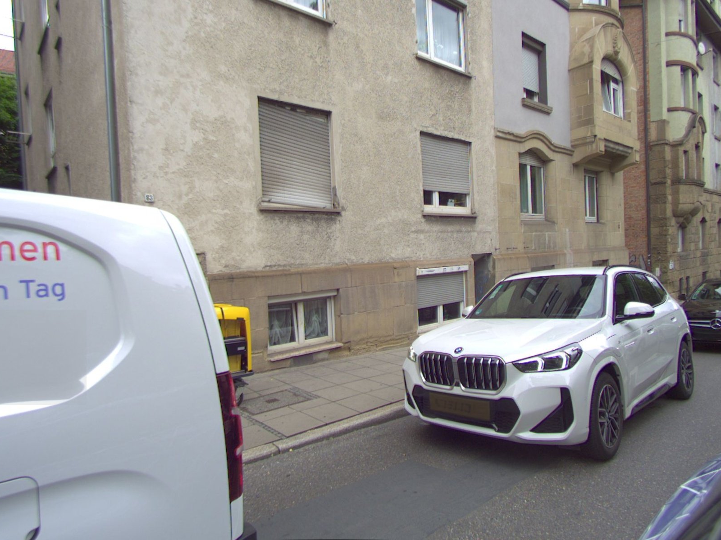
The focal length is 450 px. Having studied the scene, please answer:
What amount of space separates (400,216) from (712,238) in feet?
81.9

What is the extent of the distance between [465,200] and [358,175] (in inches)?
148

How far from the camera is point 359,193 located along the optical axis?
323 inches

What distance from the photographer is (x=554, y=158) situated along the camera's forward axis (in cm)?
1347

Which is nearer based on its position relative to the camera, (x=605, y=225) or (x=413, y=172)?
(x=413, y=172)

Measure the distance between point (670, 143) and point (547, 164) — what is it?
1094cm

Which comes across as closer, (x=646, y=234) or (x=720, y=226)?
(x=646, y=234)

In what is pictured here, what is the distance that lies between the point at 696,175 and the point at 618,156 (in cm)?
786

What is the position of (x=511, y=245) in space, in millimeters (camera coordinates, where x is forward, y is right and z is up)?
(11730, 3897, 598)

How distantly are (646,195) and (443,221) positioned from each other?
53.1ft

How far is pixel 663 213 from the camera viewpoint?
20.7 m

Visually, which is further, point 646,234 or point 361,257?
point 646,234

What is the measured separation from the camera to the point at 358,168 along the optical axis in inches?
322

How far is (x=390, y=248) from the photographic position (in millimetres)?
8758

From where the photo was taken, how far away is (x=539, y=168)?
1372 centimetres

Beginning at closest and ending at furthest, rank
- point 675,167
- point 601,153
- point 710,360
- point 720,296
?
point 710,360
point 720,296
point 601,153
point 675,167

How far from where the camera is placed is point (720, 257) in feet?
87.9

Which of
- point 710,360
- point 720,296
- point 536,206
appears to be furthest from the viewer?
point 536,206

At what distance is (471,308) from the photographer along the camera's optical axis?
5694 millimetres

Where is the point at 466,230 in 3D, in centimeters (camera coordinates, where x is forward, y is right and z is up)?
(1037, 243, 87)

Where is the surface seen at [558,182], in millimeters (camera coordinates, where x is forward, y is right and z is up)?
(13528, 5839, 2485)

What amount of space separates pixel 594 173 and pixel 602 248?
8.48 ft

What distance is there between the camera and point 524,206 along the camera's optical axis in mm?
13119
